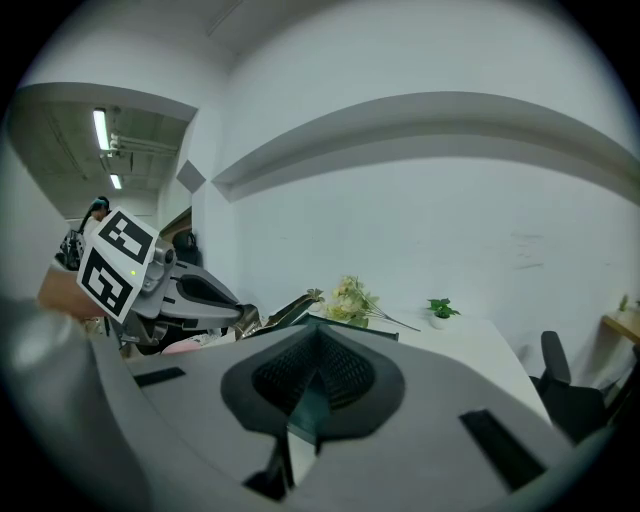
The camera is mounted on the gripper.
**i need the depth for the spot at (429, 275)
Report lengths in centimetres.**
Roughly 45.5 cm.

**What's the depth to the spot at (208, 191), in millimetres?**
Roughly 881 mm.

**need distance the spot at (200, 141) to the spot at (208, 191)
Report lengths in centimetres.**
Roughly 38.6 cm.

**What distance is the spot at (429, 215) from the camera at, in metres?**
Roughly 0.437 m.

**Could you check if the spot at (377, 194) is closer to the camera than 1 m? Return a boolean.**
True

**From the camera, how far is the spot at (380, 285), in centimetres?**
Roughly 54.7 cm.

